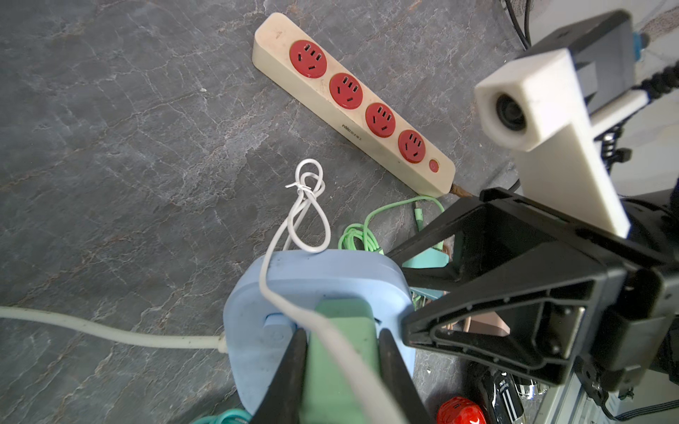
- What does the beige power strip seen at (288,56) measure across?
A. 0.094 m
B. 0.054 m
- B.
